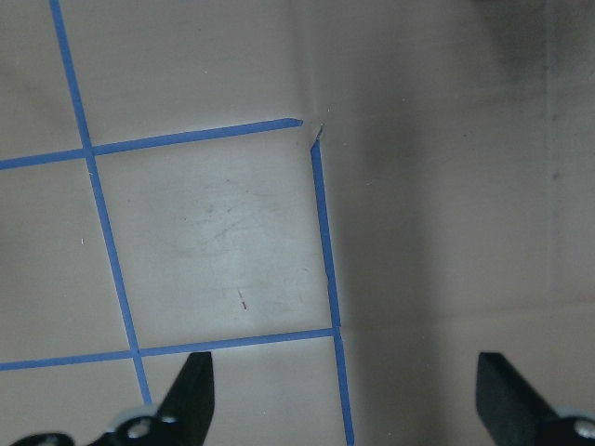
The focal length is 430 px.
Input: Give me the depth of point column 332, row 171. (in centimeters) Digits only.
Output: 45.6
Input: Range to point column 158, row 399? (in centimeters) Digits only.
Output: 52.0
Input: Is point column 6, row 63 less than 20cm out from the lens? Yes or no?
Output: no
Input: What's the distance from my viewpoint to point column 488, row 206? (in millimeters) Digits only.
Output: 458
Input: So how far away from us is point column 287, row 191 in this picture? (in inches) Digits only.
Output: 18.2
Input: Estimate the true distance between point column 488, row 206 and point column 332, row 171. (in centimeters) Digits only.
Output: 17.1
